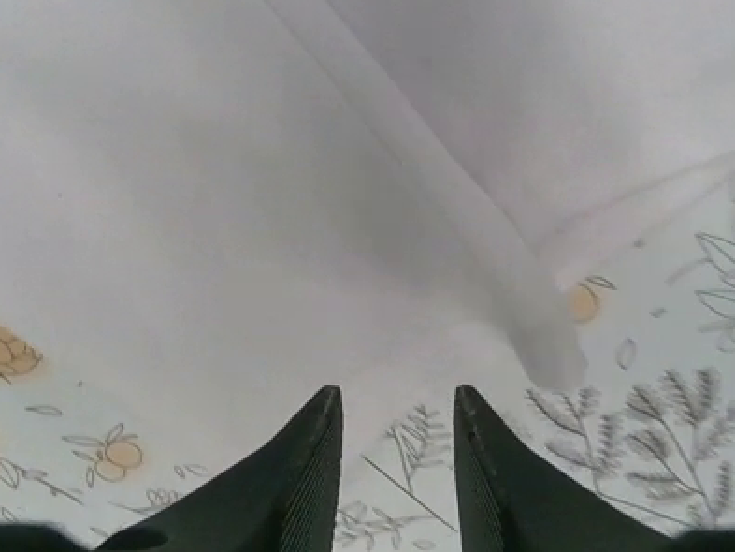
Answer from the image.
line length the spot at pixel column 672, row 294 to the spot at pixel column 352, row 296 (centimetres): 8
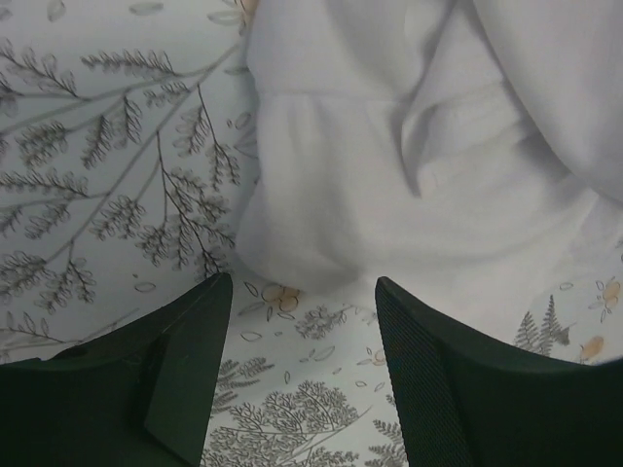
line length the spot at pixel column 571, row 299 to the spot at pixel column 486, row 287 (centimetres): 7
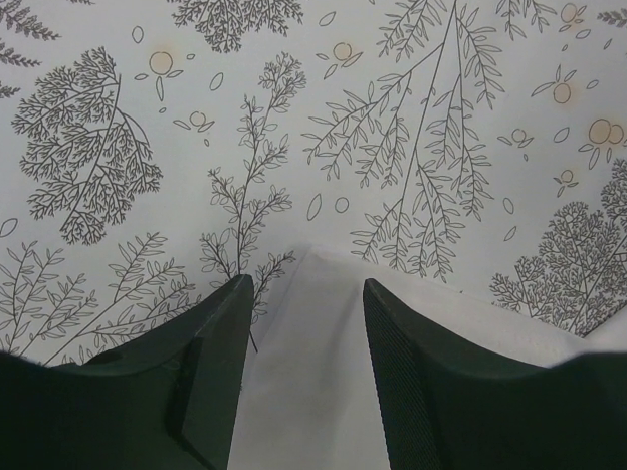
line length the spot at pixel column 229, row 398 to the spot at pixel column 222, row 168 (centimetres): 9
